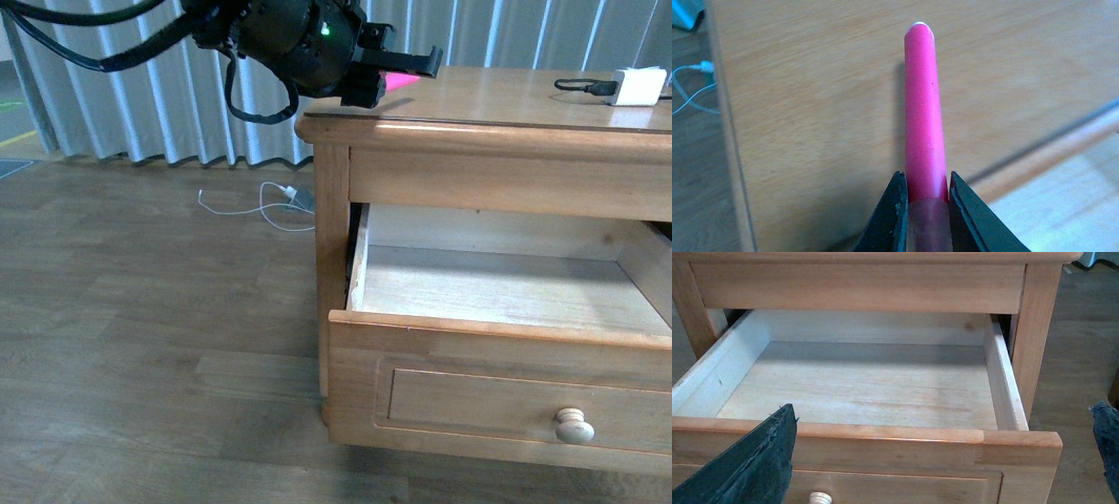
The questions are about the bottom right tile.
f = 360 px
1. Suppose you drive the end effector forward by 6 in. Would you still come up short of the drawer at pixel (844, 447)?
no
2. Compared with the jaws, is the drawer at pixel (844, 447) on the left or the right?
left
